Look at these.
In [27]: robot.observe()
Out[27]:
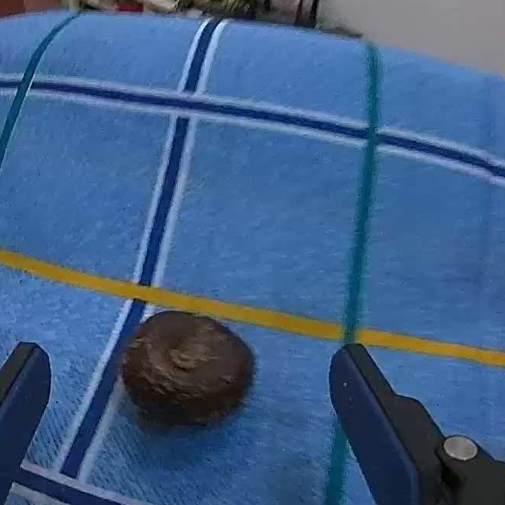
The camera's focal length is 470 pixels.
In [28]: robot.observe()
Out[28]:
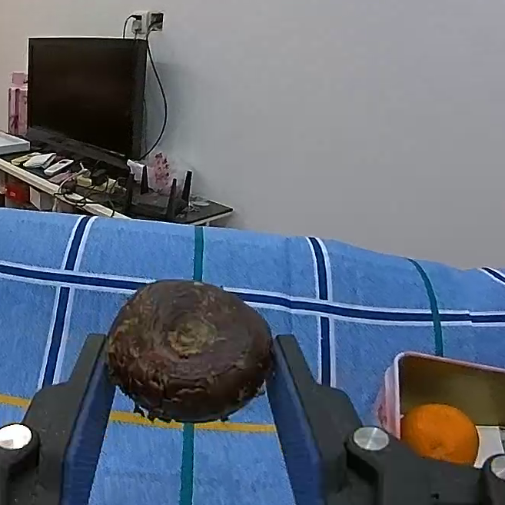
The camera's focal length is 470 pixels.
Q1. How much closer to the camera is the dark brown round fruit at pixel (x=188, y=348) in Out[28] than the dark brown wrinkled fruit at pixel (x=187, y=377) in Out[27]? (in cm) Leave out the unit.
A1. 2.3

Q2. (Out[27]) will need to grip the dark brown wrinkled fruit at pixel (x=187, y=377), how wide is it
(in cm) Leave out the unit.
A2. 3.9

